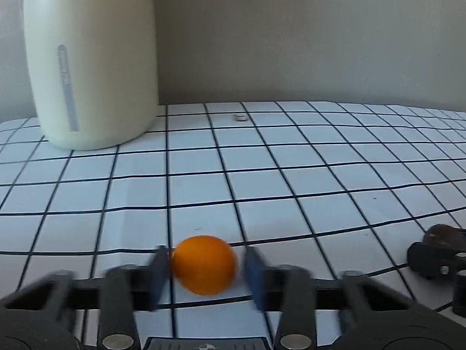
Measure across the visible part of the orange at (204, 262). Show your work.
Physical size ≈ 2.8 cm
Endpoints: (204, 235), (204, 295)
Size in pixels = 295 − 235 = 60 px
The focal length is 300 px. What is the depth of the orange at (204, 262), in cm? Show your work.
Distance from the camera = focal length × physical size / size in pixels = 300 × 2.8 / 60 = 14.0 cm
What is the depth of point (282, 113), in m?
0.352
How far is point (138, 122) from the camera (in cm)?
28.7
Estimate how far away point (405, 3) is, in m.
0.328
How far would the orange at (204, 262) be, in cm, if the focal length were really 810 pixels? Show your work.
Distance from the camera = focal length × physical size / size in pixels = 810 × 2.8 / 60 = 37.8 cm
